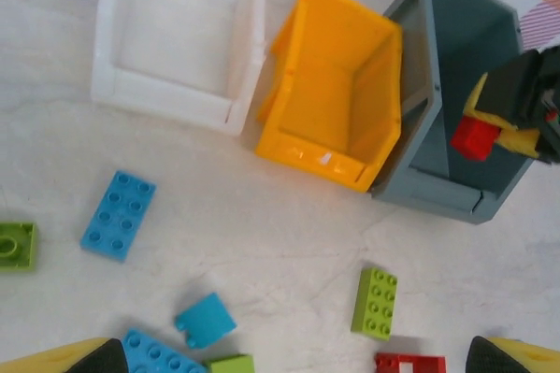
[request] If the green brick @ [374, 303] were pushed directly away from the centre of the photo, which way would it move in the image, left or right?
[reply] Right.
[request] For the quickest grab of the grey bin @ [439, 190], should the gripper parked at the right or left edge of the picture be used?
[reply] Right.
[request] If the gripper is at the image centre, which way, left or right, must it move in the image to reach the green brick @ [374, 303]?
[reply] Right.
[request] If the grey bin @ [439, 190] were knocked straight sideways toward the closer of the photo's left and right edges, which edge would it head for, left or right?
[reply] Right.
